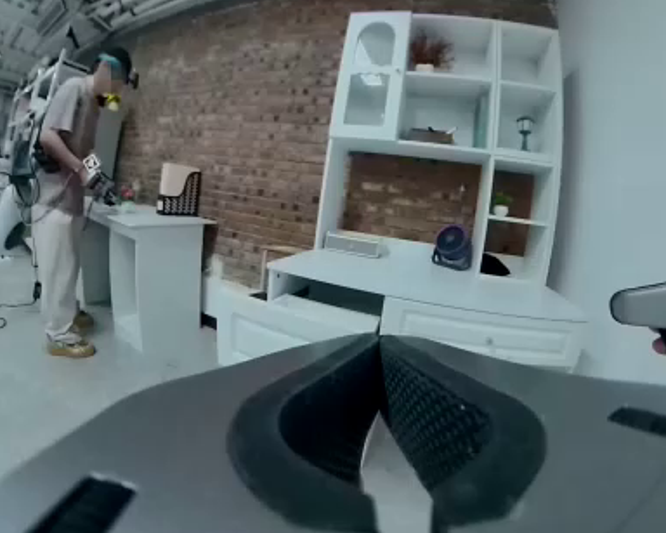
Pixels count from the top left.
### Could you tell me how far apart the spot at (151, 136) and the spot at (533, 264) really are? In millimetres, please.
2775

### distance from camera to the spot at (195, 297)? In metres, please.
1.689

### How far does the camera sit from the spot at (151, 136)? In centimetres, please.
184.4

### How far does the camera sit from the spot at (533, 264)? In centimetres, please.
94.6

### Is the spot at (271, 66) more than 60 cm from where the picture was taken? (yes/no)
Yes

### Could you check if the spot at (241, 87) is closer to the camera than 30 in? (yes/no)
No

